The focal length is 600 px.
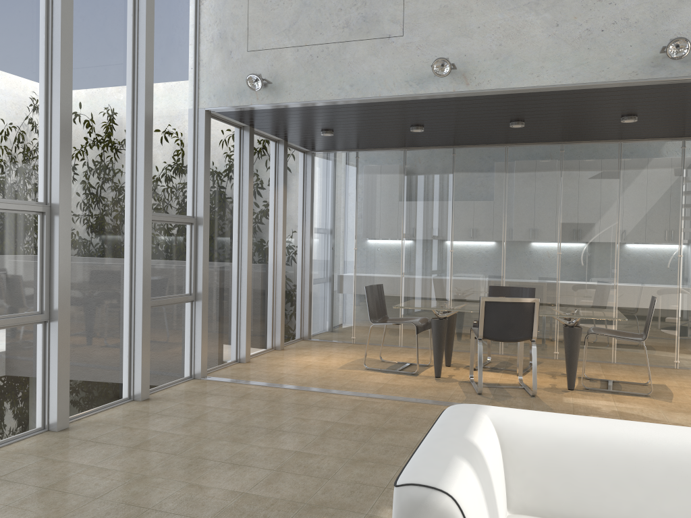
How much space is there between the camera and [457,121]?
6.26 meters

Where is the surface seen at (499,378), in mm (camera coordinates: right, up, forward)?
(1614, -1259, 6292)

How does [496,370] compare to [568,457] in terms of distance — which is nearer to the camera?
[568,457]

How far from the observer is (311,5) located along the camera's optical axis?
5.53 metres

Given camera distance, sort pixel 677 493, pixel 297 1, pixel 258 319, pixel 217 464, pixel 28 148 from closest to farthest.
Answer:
1. pixel 677 493
2. pixel 217 464
3. pixel 28 148
4. pixel 297 1
5. pixel 258 319

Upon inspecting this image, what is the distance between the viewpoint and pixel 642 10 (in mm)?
4616

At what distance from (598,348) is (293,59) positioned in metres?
4.96

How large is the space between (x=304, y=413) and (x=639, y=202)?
16.0 feet

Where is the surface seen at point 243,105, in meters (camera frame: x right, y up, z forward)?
(-0.98, 1.48, 5.78)

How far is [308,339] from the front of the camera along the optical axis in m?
8.56

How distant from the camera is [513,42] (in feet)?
16.2

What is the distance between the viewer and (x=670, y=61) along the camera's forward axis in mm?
4560

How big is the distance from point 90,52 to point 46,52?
0.45 meters

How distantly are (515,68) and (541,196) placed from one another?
287cm

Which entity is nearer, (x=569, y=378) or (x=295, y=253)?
(x=569, y=378)

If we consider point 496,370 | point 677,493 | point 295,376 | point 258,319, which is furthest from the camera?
point 258,319

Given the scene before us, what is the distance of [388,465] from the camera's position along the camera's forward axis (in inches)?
147

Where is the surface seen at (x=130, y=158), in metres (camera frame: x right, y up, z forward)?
(-1.82, 0.85, 5.08)

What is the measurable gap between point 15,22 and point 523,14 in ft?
12.5

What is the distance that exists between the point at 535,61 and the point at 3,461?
4789 millimetres

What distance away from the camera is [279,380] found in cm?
603

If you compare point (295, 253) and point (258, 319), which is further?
point (295, 253)

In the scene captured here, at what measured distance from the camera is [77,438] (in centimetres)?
413
